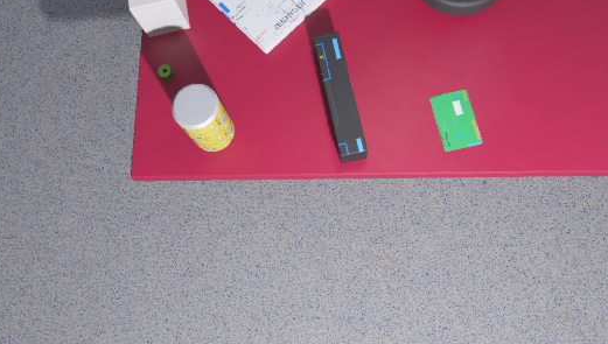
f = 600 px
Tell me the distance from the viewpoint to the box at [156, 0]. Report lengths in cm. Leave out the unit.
87.1
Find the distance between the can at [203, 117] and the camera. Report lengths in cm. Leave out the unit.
79.3
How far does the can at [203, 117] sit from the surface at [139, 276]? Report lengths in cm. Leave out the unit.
94.3
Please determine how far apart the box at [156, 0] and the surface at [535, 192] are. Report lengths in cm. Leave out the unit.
112.1
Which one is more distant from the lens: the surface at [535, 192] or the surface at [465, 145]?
surface at [535, 192]
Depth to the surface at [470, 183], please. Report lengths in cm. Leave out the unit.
160.0
